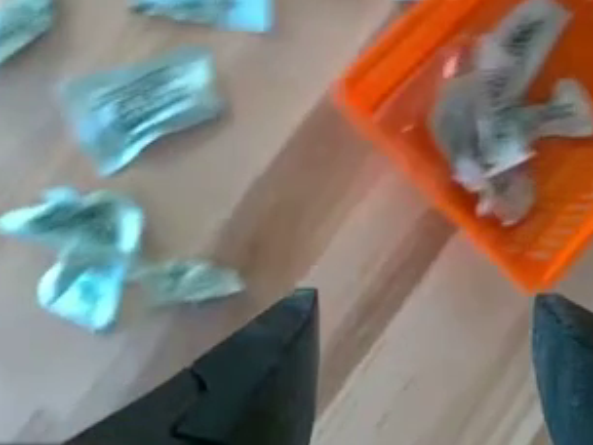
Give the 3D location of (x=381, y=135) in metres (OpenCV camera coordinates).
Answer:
(0.032, -0.033, 0.237)

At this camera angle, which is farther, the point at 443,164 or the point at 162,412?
the point at 443,164

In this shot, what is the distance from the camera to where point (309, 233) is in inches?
11.38

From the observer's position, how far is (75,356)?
283mm

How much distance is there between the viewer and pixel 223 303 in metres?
0.29

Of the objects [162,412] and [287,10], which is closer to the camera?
[162,412]

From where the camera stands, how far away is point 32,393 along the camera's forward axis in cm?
28.2

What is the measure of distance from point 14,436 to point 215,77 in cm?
17.5

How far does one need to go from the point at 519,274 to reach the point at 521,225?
0.182 ft

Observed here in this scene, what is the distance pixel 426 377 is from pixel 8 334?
7.15 inches

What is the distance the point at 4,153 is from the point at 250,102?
0.11 metres

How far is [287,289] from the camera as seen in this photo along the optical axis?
28.7 cm

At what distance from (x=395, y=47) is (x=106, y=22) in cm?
13.2

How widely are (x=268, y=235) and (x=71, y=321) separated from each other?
0.09 meters

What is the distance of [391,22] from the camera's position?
0.29 metres

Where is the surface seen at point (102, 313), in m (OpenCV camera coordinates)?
(-0.079, 0.037, 0.273)

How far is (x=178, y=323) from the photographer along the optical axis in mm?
285

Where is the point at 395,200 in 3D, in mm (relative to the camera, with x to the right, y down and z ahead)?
(46, -10, 291)

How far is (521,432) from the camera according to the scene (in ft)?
0.94

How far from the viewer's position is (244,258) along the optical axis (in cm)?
28.7
